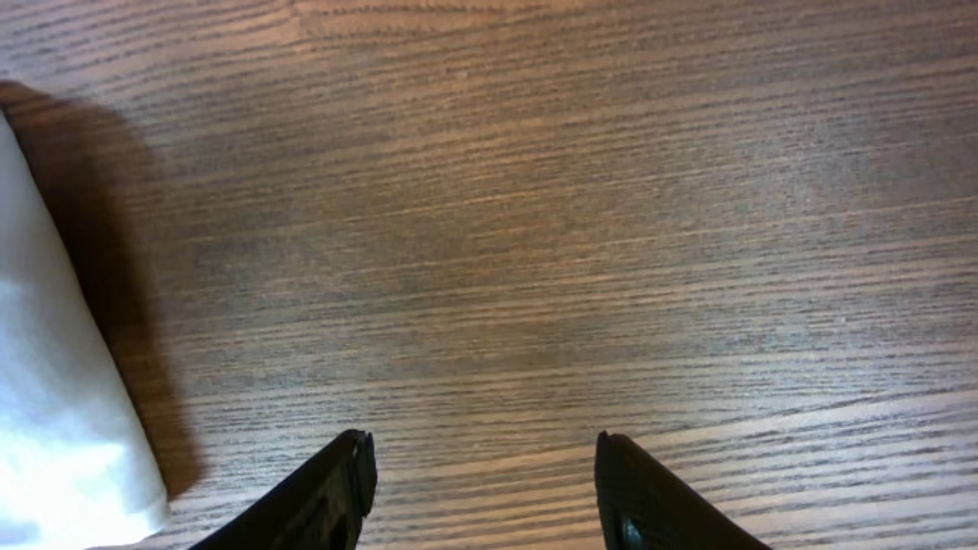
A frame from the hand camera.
1. Tell me the sideways offset of the white cloth at (x=83, y=491) relative to the end effector. (Unit: cm)
left by 11.6 cm
2. Operator here: in the gripper camera, should I jog up or down to aim at the white cloth at (x=83, y=491)?
down
3. fingertips to the white cloth at (x=83, y=491), forward component along the tool axis only? (Unit: cm)
3.0 cm
